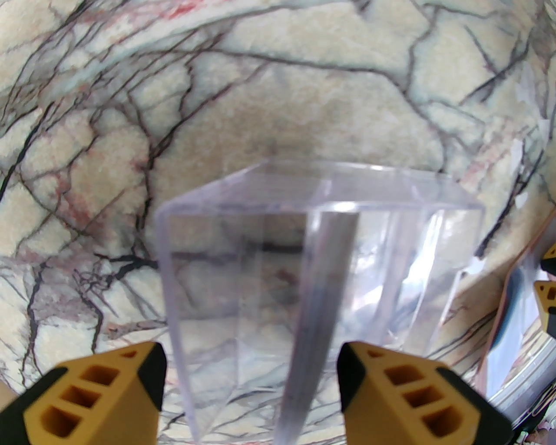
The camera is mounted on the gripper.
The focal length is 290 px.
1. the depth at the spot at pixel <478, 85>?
Roughly 10.0 cm
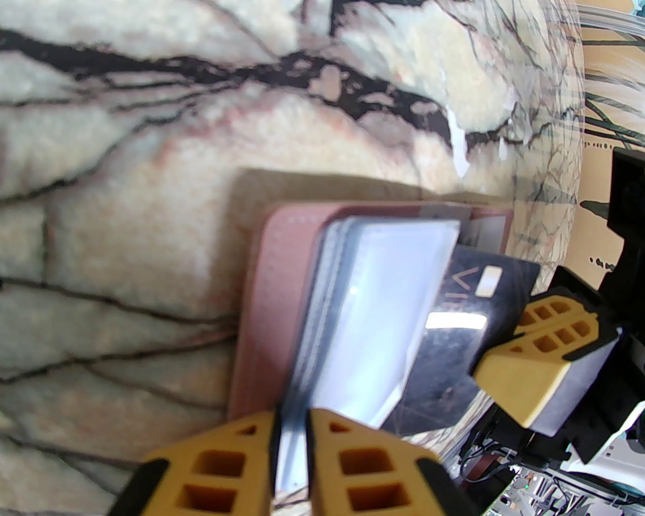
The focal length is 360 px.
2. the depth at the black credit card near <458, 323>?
Roughly 11.9 cm
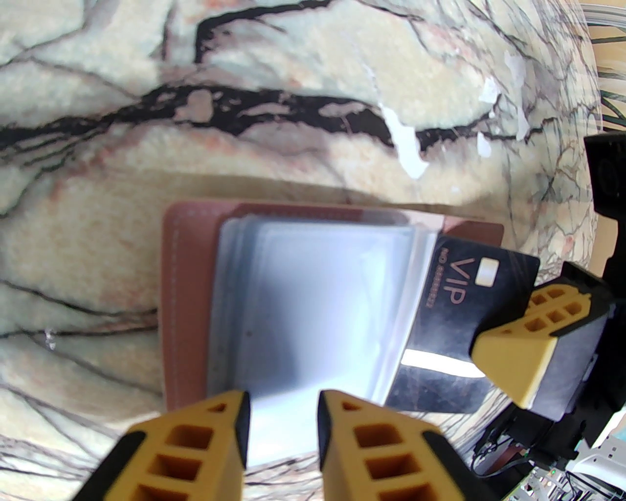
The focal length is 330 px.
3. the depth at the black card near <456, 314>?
Roughly 11.9 cm
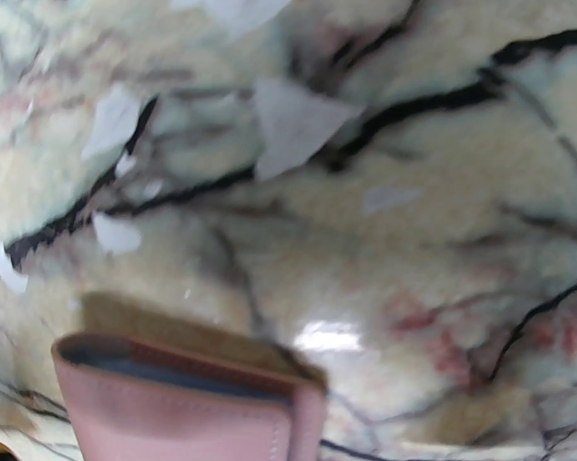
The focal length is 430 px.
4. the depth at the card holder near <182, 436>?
Roughly 9.9 cm
